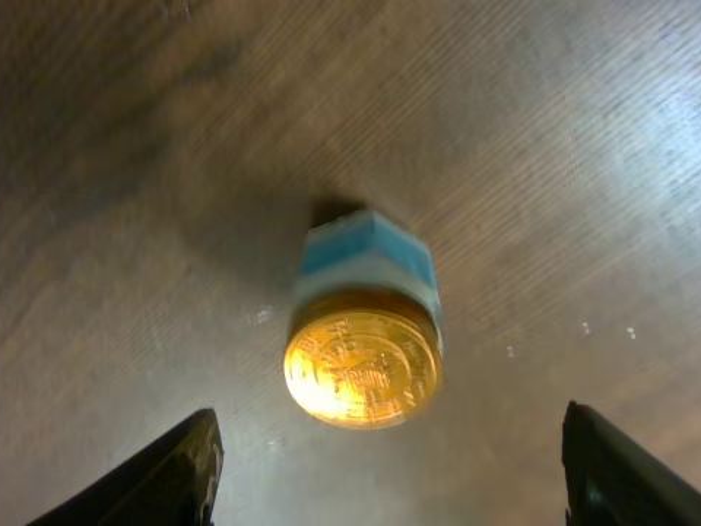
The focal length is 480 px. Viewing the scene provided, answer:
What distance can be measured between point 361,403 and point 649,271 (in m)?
0.111

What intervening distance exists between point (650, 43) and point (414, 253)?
84 millimetres

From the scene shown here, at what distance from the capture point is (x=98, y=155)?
14.3 centimetres

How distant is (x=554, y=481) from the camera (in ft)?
0.711

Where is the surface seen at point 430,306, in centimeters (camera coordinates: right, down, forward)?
(2.0, 1.1, 11.5)

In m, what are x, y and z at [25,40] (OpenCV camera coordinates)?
(-0.085, -0.059, 0.128)

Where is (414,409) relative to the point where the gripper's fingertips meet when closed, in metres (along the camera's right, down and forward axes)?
(0.011, 0.002, 0.023)

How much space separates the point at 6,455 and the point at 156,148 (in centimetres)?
17.1

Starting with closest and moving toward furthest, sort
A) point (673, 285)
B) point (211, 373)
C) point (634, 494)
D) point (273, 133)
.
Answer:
point (634, 494) → point (273, 133) → point (673, 285) → point (211, 373)

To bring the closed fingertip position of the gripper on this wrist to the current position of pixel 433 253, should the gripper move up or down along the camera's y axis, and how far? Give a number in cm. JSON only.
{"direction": "up", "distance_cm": 3.8}

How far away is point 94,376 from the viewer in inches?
7.49

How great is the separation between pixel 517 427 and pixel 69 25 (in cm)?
20.9

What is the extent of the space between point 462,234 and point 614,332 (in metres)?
0.073

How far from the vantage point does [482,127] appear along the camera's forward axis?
0.440ft

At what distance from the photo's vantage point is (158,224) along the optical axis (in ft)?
0.505

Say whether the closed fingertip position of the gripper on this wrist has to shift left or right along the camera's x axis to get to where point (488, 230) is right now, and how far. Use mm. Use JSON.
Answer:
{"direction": "right", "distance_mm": 40}

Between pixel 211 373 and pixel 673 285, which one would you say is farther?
pixel 211 373

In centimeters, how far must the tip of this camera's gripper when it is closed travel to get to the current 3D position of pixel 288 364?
2.9

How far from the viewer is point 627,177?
5.49 inches

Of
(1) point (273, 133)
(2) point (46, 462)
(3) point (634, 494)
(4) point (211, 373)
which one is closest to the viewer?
(3) point (634, 494)

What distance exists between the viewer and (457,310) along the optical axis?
0.549ft

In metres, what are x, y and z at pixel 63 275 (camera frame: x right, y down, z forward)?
(-0.098, 0.004, 0.166)

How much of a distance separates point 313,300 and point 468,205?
6.2cm

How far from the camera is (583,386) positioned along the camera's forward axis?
18.5cm

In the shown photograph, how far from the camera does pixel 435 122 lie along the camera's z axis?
0.438 ft

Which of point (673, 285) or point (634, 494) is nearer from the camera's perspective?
point (634, 494)

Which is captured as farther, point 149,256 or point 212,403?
point 212,403
